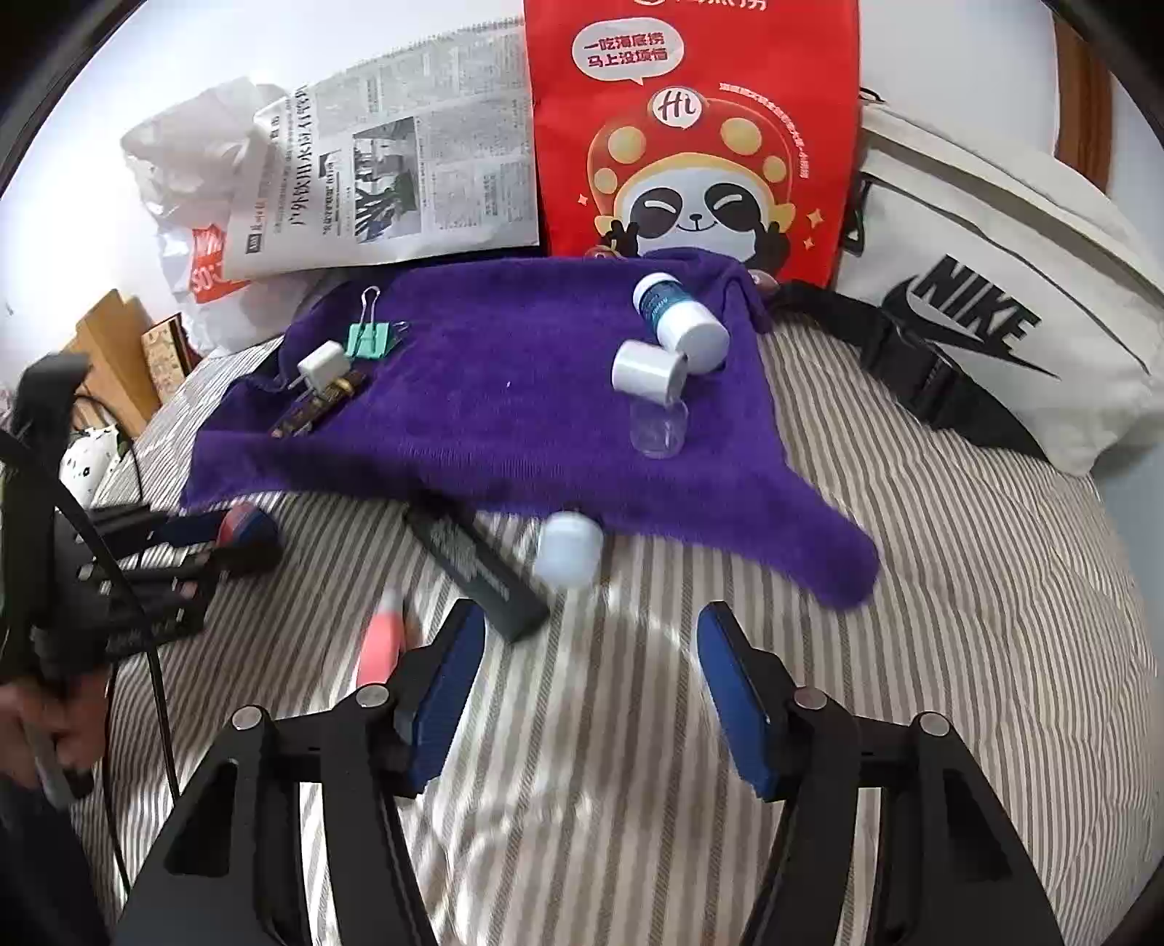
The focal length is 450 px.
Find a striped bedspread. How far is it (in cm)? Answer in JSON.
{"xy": [946, 583], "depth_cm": 15.4}
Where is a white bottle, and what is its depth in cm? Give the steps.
Position in the image: (569, 550)
Endpoints: (561, 592), (576, 513)
Apparent size = sqrt((576 - 561)^2 + (592 - 513)^2) = 80 px
Actual size ≈ 3.0 cm
Depth = focal length * actual size / apparent size = 450 * 3.0 / 80 = 16.9 cm
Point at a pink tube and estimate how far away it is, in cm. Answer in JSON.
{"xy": [383, 645], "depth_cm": 14.6}
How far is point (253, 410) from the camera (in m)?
0.24
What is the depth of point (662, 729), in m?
0.13
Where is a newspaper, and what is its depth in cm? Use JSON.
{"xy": [393, 168], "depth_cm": 25.8}
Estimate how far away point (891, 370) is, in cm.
23.5
